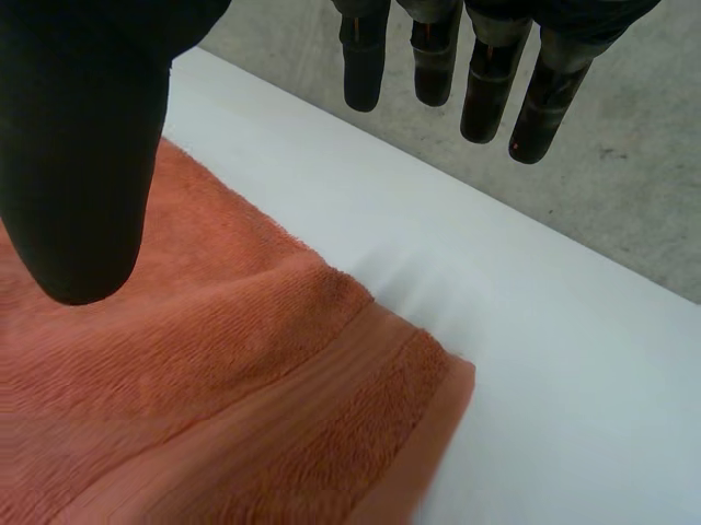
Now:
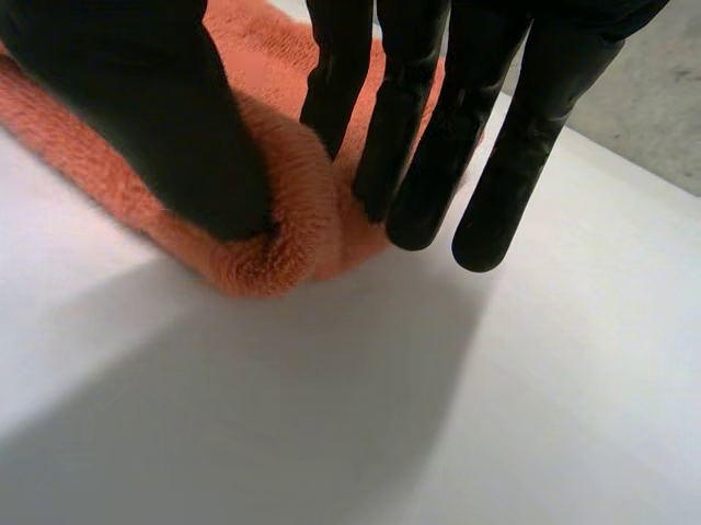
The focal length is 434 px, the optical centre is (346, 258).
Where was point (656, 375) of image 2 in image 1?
out of view
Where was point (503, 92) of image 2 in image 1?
[434, 168]
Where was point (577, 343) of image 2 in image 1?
out of view
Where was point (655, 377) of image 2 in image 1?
out of view
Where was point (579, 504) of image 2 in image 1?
out of view
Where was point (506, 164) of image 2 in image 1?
moved
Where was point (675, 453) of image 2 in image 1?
out of view
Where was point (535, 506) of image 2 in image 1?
out of view
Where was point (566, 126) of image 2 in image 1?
[500, 201]
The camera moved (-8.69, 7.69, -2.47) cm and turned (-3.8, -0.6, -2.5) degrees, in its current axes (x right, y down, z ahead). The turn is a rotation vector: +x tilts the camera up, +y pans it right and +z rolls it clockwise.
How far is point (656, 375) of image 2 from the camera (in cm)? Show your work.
In image 1: out of view, so can't triangulate
Estimated depth ≈ 17.2 cm
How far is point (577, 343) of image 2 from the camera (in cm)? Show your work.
In image 1: out of view, so can't triangulate
Estimated depth ≈ 16.7 cm
